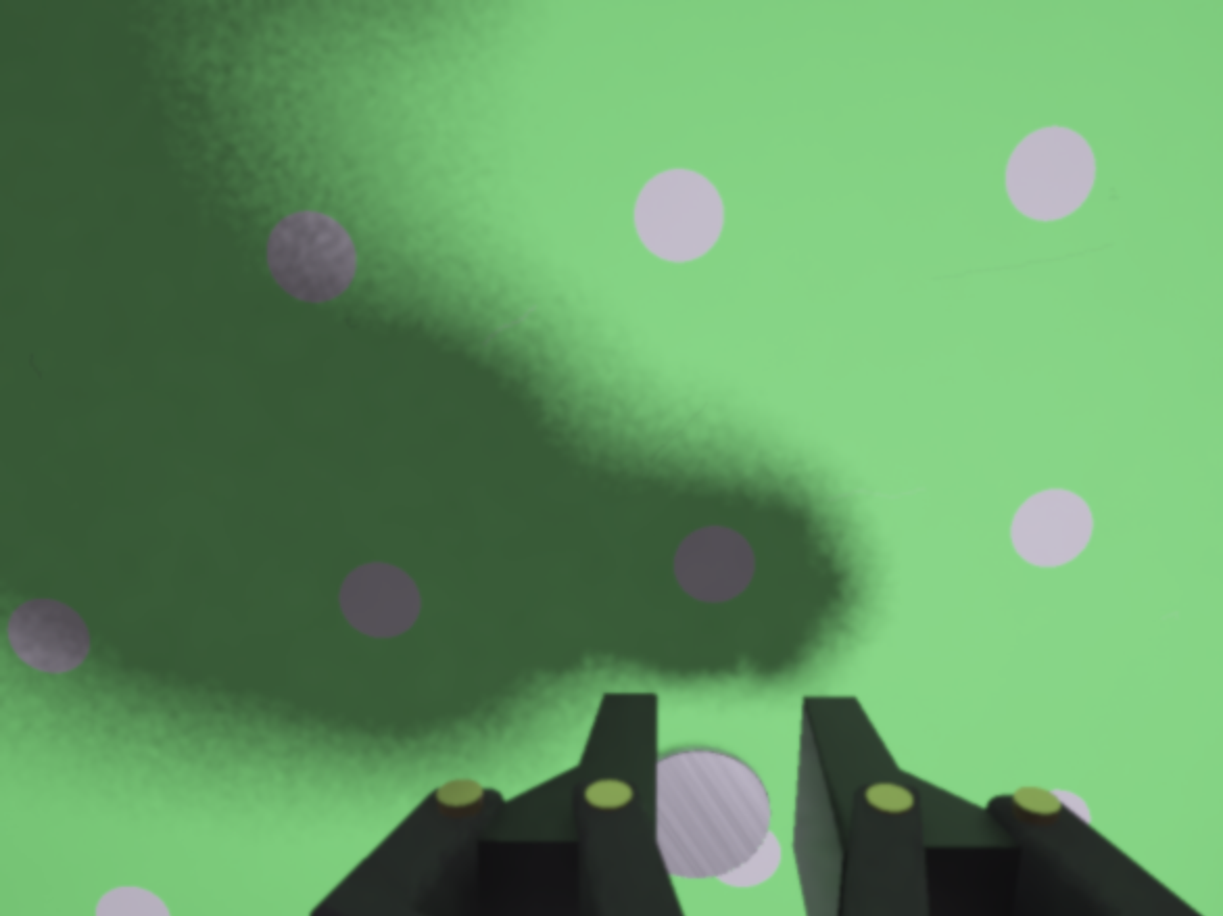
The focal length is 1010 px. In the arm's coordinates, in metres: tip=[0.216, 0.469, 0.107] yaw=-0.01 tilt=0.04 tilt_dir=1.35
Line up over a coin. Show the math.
Coin: pixel (708, 810)
Where the gripper would land: (709, 645)
Gap right in the image ~ 0.001 m
Gap up in the image ~ -0.031 m
Image right, in the arm's axes = (cos(yaw), sin(yaw)) = (cos(-0.01), sin(-0.01)) = (1.000, -0.010)
Image up, in the arm's axes = (-sin(yaw), cos(yaw)) = (0.010, 1.000)
Move = gap right * image right + gap up * image up = 0.001 * (1.000, -0.010) + (-0.031) * (0.010, 1.000) = (0.001, -0.031) m
New position = tip + move = (0.216, 0.469) + (0.001, -0.031) = (0.217, 0.438) m
Length of the move = sqrt(0.001**2 + (-0.031)**2) = 0.031 m
Lined up before moving (within 0.02 m)? 0.031 >= 0.02, so no
